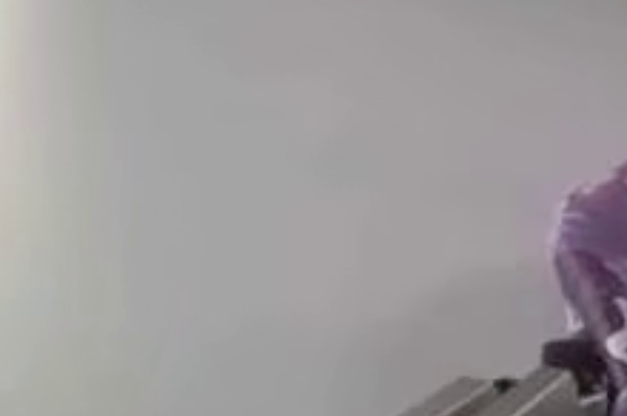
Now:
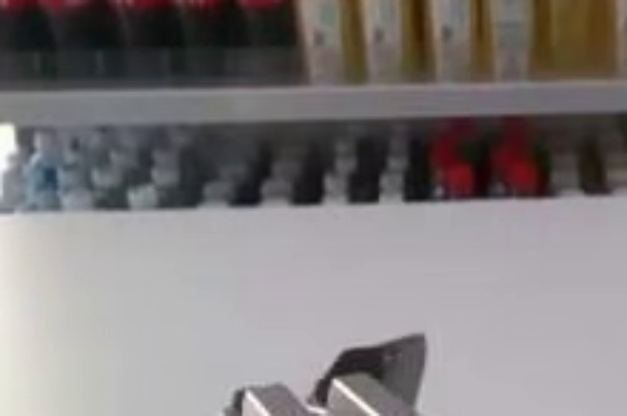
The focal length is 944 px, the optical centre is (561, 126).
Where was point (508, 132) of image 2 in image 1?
out of view
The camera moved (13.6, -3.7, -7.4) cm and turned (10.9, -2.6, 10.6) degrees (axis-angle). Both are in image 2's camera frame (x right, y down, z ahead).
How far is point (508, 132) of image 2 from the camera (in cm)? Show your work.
Same point in image 1: out of view, so can't triangulate
Depth by eye ≈ 128.9 cm
